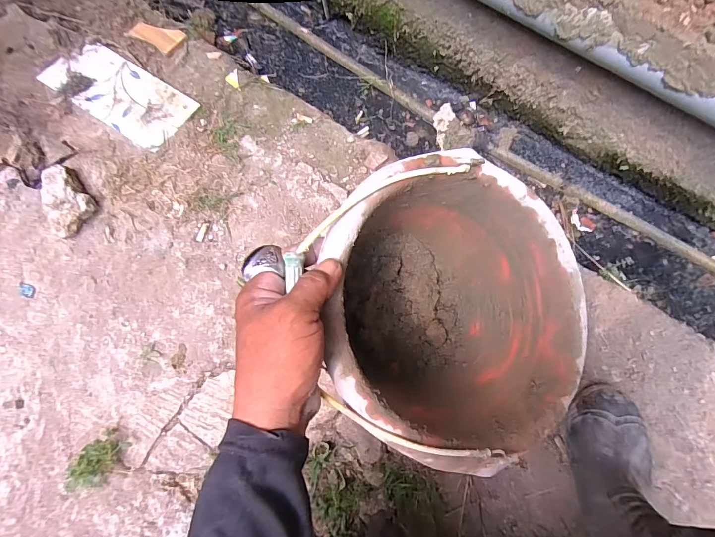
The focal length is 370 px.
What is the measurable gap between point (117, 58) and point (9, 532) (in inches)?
28.06

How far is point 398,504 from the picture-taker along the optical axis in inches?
19.85

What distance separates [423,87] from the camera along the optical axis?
0.752 metres

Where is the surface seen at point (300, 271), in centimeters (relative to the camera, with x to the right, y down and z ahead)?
(-4.3, 0.2, 27.1)

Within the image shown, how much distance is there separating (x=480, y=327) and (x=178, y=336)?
1.382ft

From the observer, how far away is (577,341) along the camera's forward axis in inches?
14.95

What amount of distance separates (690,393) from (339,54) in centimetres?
82.6

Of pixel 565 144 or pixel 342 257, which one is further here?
pixel 565 144

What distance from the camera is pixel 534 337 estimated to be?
1.367 ft

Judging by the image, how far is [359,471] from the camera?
20.44 inches

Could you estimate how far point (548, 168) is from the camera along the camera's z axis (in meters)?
0.723

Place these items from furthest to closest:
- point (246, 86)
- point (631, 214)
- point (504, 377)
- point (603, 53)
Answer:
point (631, 214) → point (246, 86) → point (603, 53) → point (504, 377)

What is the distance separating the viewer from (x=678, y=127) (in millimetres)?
549

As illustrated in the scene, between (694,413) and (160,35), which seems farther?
(160,35)

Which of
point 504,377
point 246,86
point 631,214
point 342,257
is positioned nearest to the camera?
point 342,257

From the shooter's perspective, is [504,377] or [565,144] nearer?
[504,377]

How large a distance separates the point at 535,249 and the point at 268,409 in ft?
1.088

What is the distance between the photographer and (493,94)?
689mm

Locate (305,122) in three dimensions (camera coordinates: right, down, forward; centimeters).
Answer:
(-8.7, -24.3, 61.1)

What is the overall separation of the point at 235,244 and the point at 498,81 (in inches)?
21.45

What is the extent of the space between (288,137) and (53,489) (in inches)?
23.85

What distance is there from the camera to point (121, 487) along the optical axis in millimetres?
500

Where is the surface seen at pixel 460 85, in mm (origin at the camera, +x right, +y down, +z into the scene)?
(205, -363, 726)
